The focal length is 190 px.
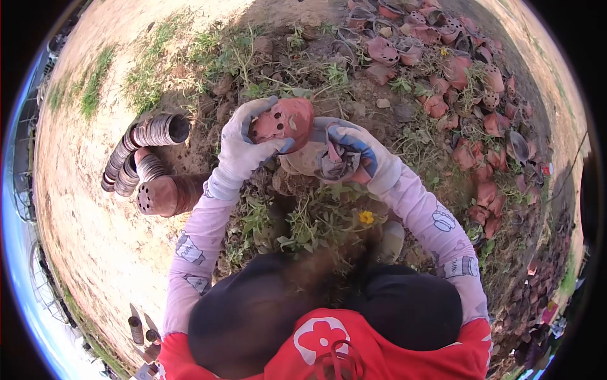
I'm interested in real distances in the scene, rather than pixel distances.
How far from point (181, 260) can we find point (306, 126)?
0.292 metres

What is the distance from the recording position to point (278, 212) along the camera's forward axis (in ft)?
1.696

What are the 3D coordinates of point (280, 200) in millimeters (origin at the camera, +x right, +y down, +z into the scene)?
(-56, -3, 541)

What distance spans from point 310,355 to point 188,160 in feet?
2.102

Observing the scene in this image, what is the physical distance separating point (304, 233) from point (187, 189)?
0.305m

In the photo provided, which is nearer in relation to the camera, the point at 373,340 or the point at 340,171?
the point at 373,340

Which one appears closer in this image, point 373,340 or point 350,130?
point 373,340

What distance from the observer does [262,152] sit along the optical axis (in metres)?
0.256

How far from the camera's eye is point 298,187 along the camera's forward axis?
0.413 meters

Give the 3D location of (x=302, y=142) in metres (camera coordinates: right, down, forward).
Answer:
(0.003, -0.091, 0.291)

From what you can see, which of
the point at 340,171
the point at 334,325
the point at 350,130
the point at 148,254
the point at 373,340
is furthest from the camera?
the point at 148,254

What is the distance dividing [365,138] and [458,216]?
1.767 feet

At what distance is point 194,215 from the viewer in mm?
275

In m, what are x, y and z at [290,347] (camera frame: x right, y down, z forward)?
(-0.010, 0.163, 0.171)

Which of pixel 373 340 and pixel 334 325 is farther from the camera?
pixel 334 325

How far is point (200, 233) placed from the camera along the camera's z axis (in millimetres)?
273

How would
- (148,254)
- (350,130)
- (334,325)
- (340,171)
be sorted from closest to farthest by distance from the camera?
1. (334,325)
2. (350,130)
3. (340,171)
4. (148,254)

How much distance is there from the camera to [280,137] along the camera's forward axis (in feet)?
0.849

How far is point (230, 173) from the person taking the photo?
0.258 m

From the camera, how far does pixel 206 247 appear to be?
28.1 centimetres

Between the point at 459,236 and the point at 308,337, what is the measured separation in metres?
0.269

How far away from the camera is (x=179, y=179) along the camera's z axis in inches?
15.90

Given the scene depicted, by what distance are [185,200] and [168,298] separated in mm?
258
